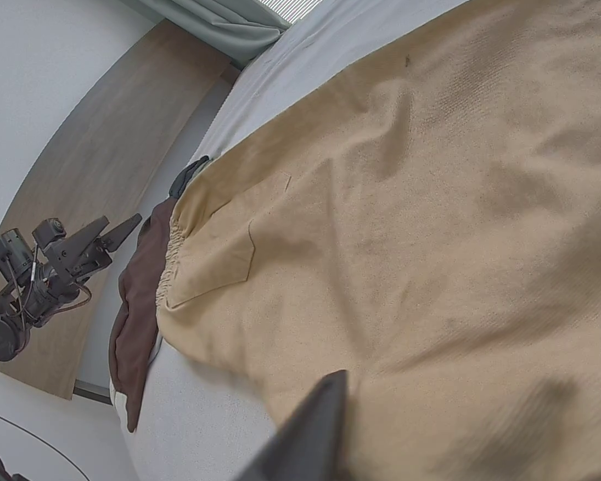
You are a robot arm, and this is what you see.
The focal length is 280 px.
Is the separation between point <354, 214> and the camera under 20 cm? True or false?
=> True.
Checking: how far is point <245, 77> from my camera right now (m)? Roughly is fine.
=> 1.04 m.
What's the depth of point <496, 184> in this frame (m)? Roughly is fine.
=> 0.10 m.
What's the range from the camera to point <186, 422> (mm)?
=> 259 mm.
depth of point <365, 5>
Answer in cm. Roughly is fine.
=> 40 cm.
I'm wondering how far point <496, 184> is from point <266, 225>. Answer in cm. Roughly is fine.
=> 16 cm.
